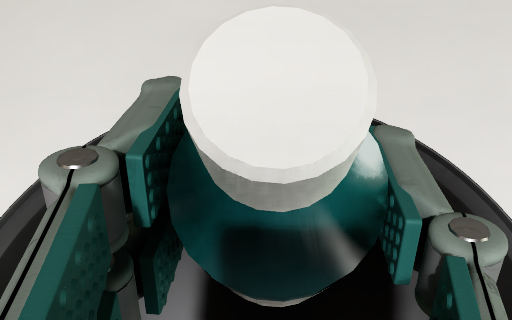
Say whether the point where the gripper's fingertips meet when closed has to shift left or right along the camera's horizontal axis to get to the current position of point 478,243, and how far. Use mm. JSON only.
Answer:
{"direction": "right", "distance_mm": 37}

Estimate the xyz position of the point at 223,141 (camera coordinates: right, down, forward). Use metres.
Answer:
(-0.004, -0.002, 0.063)

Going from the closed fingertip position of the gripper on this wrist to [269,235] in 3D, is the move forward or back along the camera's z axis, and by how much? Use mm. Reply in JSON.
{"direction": "back", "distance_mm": 41}

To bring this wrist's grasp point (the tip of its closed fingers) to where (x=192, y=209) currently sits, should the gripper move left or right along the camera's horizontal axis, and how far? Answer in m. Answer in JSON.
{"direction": "left", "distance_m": 0.019}

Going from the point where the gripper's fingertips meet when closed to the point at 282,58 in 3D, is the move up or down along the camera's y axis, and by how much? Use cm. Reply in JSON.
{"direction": "up", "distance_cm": 1.9}

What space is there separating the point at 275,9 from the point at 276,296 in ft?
0.207

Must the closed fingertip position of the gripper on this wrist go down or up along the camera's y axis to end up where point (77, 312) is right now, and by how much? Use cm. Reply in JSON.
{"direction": "down", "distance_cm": 1.7}

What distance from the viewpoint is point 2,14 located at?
0.281 metres

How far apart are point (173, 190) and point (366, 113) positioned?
2.30 inches

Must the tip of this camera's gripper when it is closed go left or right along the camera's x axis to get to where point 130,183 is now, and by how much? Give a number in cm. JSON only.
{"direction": "left", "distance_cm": 3.2}

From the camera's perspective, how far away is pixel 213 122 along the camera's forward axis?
6.4 cm

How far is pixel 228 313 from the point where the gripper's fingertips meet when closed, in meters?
0.115

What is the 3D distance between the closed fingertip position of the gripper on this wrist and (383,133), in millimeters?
32

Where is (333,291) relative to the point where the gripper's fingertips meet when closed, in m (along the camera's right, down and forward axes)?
(0.030, 0.056, 0.095)

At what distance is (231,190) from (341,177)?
0.057ft

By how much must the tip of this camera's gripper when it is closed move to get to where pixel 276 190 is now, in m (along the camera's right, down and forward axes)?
(-0.003, -0.001, -0.067)

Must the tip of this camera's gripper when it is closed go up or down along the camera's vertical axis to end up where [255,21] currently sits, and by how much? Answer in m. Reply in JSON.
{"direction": "up", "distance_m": 0.025}

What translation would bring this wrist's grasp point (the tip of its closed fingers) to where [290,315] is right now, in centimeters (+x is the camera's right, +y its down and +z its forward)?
(1.0, 6.7, 9.2)

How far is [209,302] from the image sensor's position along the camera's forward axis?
0.227 m

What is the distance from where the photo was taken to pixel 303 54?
0.217ft
